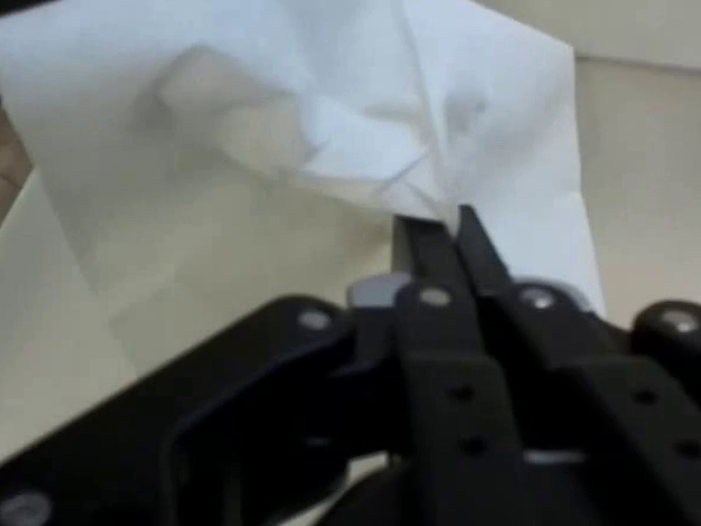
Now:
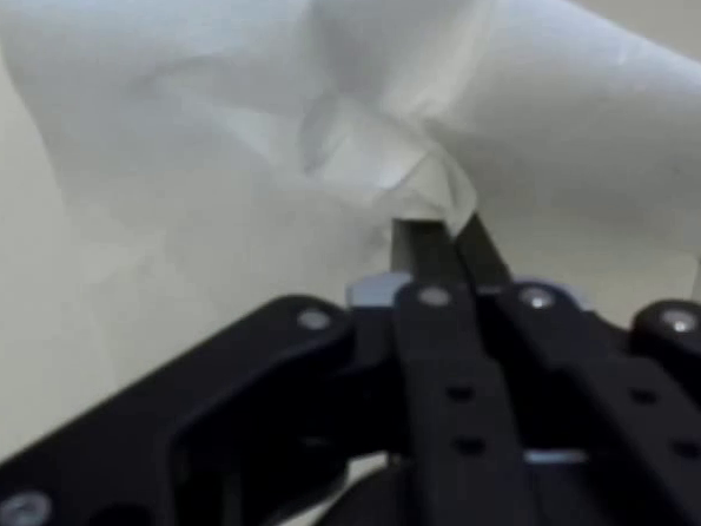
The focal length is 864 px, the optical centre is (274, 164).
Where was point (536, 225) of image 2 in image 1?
hidden
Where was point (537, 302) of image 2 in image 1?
on the gripper
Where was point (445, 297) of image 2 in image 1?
on the gripper
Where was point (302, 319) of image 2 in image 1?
on the gripper
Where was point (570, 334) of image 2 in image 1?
on the gripper
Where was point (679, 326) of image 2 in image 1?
on the gripper
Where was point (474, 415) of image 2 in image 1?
on the gripper
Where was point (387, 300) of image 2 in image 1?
on the gripper
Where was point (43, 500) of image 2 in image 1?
on the gripper
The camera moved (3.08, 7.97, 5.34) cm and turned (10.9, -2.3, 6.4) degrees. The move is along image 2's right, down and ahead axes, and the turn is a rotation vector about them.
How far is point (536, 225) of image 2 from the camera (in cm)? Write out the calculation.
Same point in image 1: hidden, so can't triangulate
Depth ~ 17.4 cm
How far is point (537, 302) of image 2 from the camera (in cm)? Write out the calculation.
Same point in image 1: it moves with the camera, so can't triangulate
Depth ~ 12.6 cm
